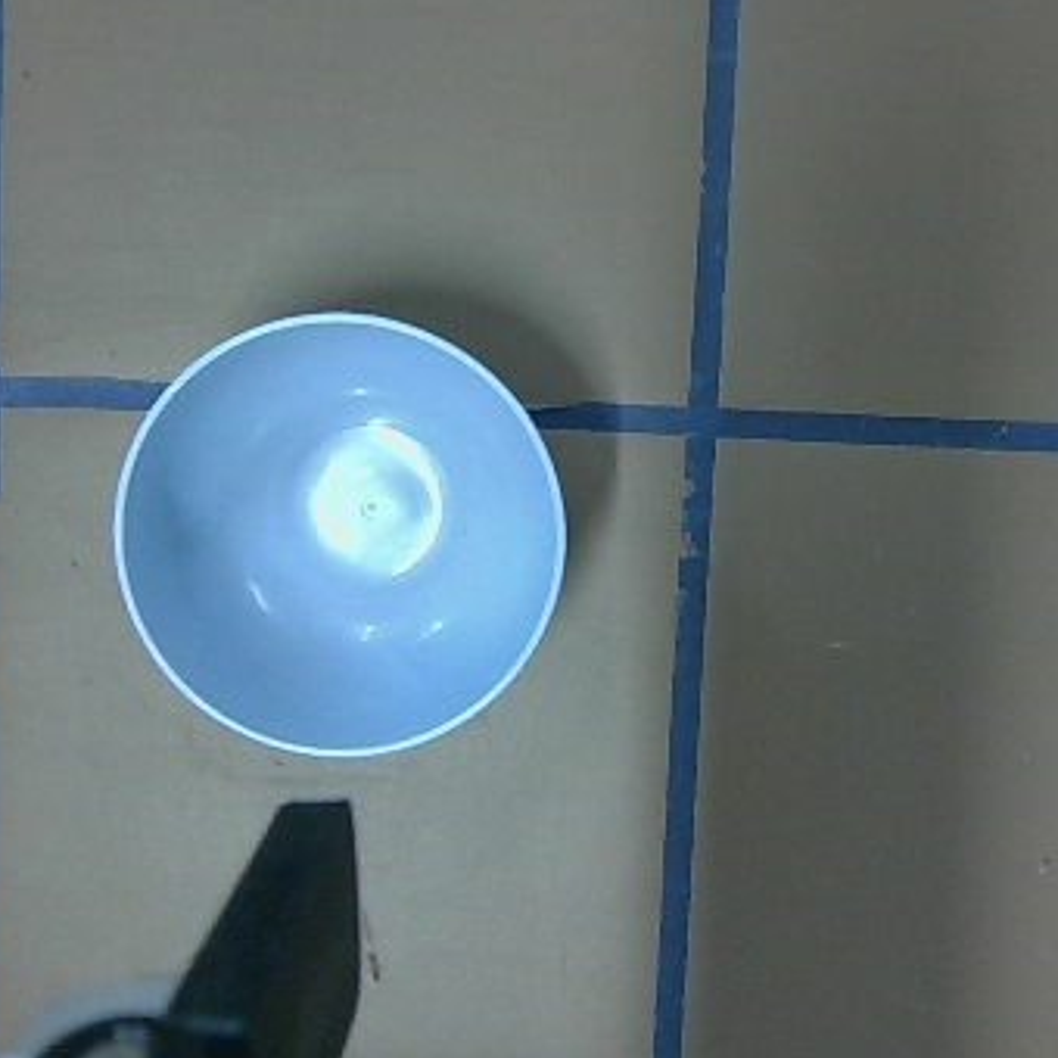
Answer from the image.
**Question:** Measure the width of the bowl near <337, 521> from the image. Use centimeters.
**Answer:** 13.7 cm

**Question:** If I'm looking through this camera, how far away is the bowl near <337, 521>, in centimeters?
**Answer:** 49.1 cm

